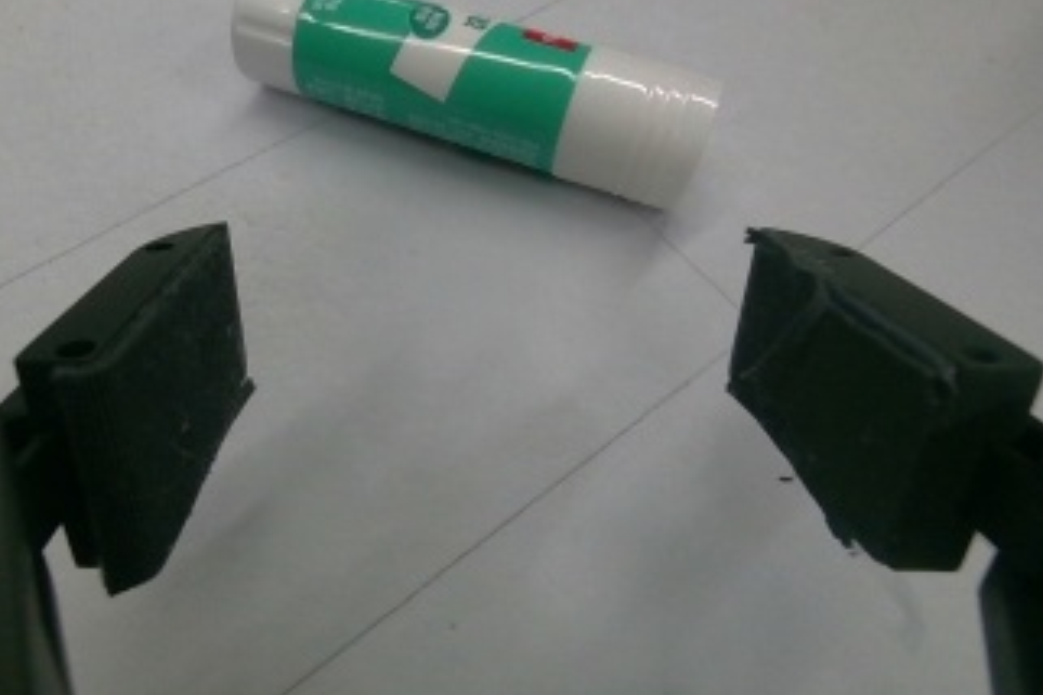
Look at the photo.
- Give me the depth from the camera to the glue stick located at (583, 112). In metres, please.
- I'd estimate 0.130 m.
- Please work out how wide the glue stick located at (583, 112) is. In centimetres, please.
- roughly 2.4 cm
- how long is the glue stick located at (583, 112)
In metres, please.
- Maybe 0.094 m.
